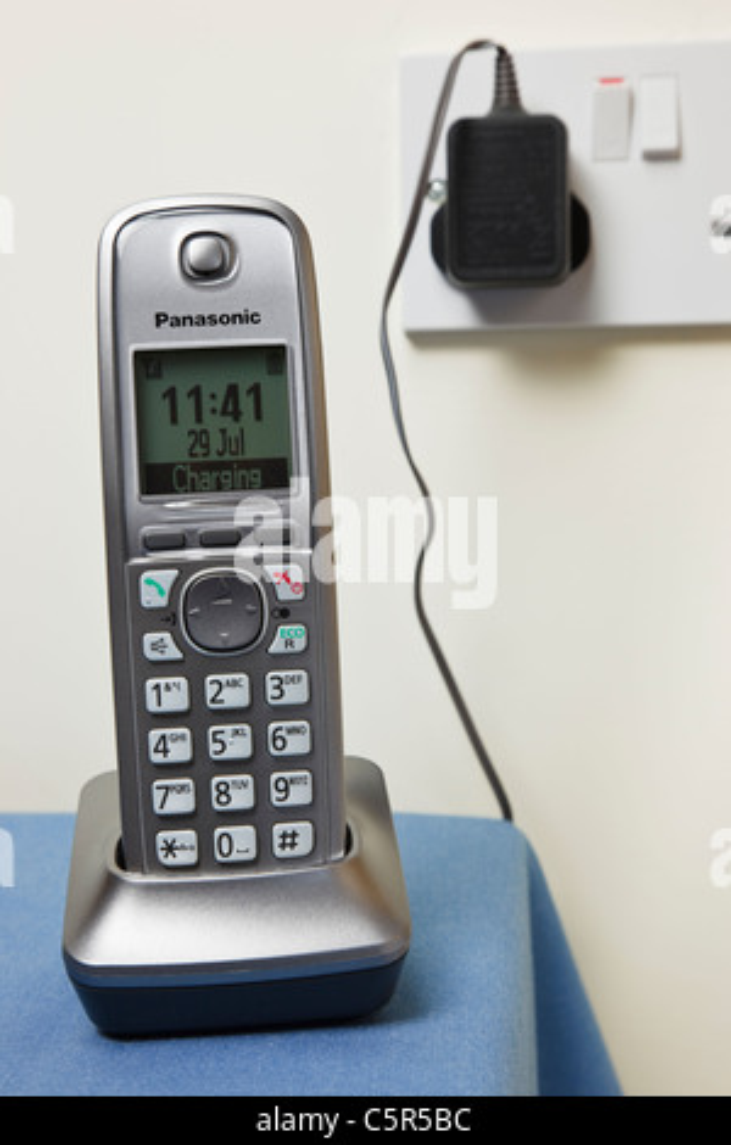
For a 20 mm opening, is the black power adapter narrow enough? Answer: no
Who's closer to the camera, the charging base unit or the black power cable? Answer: charging base unit
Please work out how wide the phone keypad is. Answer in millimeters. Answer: 37
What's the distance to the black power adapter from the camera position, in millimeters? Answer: 514
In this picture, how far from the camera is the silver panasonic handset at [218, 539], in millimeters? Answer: 432
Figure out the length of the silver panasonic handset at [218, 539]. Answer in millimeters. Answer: 152
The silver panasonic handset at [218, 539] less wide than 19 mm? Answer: no
